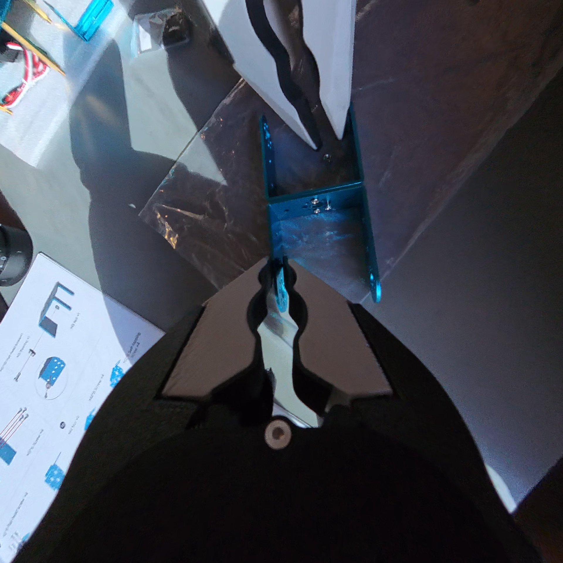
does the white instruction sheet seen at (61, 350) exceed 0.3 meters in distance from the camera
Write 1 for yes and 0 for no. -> 0
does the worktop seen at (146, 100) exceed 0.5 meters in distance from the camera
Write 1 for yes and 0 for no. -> 0
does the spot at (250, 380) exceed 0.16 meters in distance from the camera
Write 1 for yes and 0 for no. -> 0
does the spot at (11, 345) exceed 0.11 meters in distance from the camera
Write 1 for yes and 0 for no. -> 1
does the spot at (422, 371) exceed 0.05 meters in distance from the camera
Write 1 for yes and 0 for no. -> 1
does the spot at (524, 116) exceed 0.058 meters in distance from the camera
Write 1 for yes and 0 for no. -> 1
